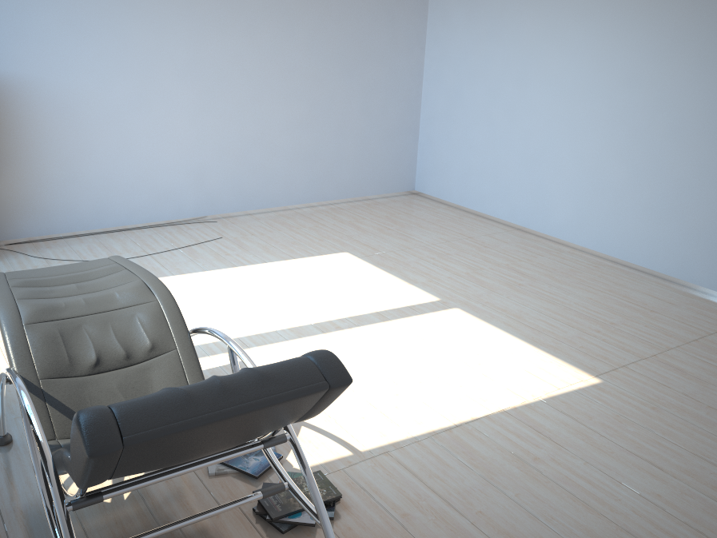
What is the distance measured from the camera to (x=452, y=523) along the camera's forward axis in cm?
282

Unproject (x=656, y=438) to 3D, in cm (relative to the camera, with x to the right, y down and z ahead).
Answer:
(145, 83, 349)

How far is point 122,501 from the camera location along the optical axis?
284 cm

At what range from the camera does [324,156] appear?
24.0 ft

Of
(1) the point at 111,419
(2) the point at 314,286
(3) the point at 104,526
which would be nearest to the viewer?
(1) the point at 111,419

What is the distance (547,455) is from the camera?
3.30 metres

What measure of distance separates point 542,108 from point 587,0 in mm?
969

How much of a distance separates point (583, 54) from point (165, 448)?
5369 mm

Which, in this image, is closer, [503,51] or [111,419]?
[111,419]

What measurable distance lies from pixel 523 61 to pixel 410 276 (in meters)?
2.50

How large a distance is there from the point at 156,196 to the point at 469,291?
301 cm

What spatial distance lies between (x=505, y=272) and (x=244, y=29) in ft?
10.5

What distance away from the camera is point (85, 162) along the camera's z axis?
597 cm

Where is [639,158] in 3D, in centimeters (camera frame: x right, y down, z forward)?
(226, -89, 575)

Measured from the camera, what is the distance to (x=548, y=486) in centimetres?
308

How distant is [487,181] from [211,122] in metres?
2.78

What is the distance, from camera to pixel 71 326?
2.89m

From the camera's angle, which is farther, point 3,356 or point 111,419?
point 3,356

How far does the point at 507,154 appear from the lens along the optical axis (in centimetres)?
691

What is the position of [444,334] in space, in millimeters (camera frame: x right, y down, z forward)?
(544, 418, 4522)

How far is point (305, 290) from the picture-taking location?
5.14 m

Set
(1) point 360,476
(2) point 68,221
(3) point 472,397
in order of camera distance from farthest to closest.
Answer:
(2) point 68,221
(3) point 472,397
(1) point 360,476
